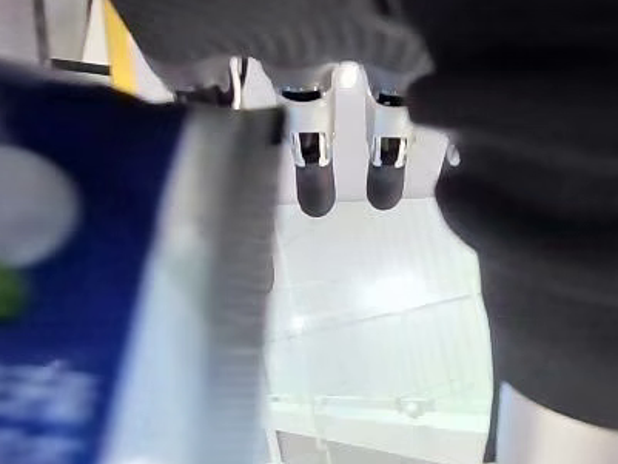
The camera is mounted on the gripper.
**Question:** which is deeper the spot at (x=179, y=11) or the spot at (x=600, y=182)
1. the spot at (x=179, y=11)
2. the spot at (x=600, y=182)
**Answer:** 1

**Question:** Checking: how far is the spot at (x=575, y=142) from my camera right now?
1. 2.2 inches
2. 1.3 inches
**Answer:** 1

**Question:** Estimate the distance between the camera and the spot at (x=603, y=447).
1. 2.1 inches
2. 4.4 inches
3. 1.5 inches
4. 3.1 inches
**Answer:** 4

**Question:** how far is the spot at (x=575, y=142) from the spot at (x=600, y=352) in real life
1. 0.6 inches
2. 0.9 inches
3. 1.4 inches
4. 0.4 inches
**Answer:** 3

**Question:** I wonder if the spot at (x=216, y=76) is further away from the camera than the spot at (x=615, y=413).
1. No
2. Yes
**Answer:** 2

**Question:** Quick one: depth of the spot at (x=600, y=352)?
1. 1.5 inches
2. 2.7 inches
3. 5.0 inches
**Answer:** 2

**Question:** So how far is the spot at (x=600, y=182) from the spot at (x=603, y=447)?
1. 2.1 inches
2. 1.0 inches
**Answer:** 1

